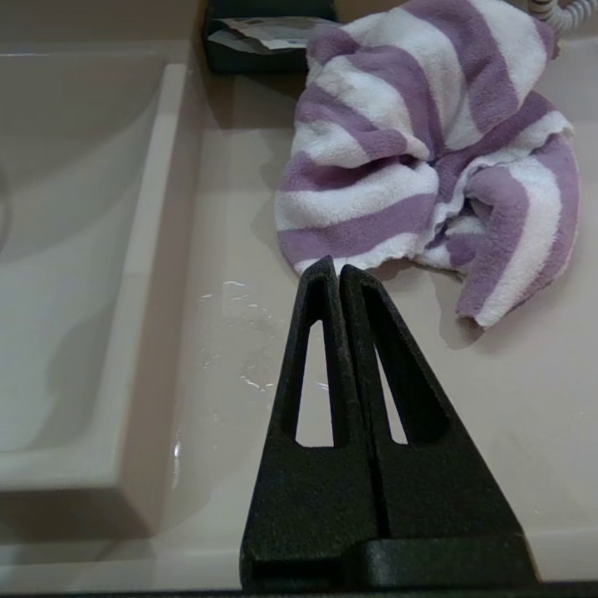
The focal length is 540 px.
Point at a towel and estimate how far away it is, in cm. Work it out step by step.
Pixel: (432, 173)
Opposite edges: (295, 120), (578, 182)
Span in pixels = sqrt((578 - 295)**2 + (182 - 120)**2) = 290 px
Real span ~ 16.5 cm
Distance = focal length * real span / span in pixels = 540 * 16.5 / 290 = 30.7 cm
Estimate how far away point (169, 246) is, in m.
0.290
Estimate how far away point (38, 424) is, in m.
0.295
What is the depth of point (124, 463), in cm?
20.2
